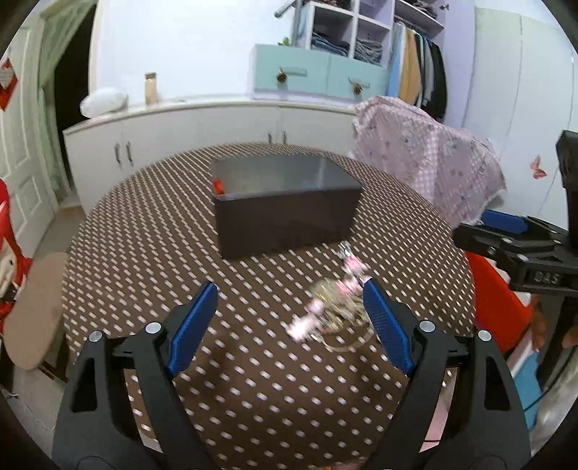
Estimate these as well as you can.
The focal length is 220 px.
Pixel column 242, row 321 and pixel column 224, row 79 differ in depth, and the closer of them is pixel column 242, row 321.
The distance from the camera to pixel column 331, row 278 is 19.5 centimetres.
Pixel column 382, row 158 sits 97.2 centimetres from the camera.
